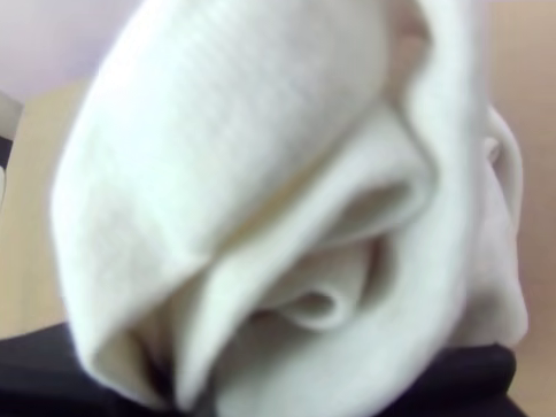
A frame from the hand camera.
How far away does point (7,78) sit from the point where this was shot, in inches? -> Maybe 29 in.
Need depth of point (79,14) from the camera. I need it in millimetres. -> Roughly 509 mm from the viewpoint.
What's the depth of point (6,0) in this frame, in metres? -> Roughly 0.45 m.
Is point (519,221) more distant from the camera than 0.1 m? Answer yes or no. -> yes
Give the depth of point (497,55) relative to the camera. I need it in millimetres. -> Looks like 266 mm.
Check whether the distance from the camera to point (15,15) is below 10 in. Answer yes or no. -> no
